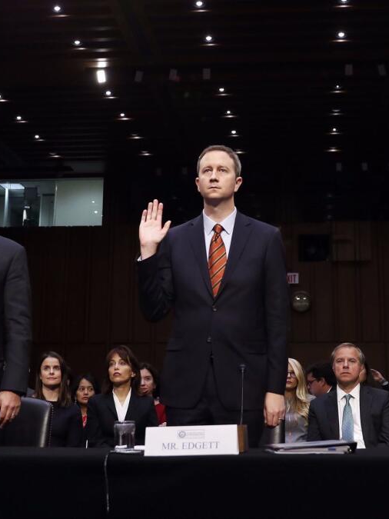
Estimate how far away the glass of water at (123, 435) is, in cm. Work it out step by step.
Edge pixels: (124, 421), (124, 450)
Actual span parallel to the image plane ≈ 7.5 cm
Span in pixels = 450 - 421 = 29 px
Focal length ≈ 760 px
Distance from the camera = focal length · actual span / span in pixels = 760 · 7.5 / 29 = 196.6 cm
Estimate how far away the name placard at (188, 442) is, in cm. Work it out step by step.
Edge pixels: (145, 441), (245, 438)
Actual span parallel to the image plane ≈ 21.4 cm
Span in pixels = √((245 - 145)² + (441 - 438)²) = 100 px
Distance from the camera = focal length · actual span / span in pixels = 760 · 21.4 / 100 = 162.6 cm
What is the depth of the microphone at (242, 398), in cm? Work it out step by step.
Edge pixels: (242, 363), (241, 425)
Actual span parallel to the image plane ≈ 18.4 cm
Span in pixels = √((242 - 241)² + (425 - 363)²) = 62 px
Distance from the camera = focal length · actual span / span in pixels = 760 · 18.4 / 62 = 225.5 cm
